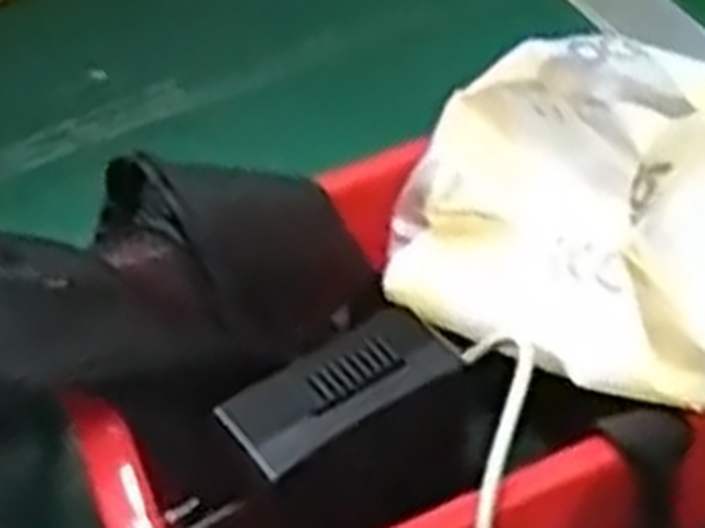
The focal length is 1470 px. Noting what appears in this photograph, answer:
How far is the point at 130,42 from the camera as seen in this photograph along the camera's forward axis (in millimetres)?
776

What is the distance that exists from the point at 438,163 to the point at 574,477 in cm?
14.2

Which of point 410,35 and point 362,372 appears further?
point 410,35

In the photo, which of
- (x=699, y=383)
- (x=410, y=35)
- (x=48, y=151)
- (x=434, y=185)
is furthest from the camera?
(x=410, y=35)

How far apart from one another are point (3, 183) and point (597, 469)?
0.375m

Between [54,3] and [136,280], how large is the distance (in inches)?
13.53

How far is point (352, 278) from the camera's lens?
1.780 feet

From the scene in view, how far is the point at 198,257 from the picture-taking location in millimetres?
529

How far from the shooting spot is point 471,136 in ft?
1.746

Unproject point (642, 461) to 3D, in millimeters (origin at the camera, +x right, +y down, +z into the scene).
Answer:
(88, 60, 442)

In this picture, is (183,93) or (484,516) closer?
(484,516)

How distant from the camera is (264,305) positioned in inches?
20.87

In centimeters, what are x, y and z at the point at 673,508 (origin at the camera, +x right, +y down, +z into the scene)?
(10.2, 7.8, 46.2)

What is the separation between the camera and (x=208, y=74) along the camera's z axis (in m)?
0.756

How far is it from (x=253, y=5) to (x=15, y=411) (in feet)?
1.073

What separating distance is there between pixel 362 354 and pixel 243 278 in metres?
0.099

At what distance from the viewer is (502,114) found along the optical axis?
53.4cm

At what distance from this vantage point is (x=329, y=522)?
451mm

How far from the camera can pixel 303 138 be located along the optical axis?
2.575ft

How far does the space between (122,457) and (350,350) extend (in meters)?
0.093

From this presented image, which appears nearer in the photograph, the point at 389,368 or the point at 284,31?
the point at 389,368

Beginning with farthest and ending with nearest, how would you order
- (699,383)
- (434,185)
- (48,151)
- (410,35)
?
(410,35), (48,151), (434,185), (699,383)

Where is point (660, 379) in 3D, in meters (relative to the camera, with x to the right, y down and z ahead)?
(0.092, 0.035, 0.435)
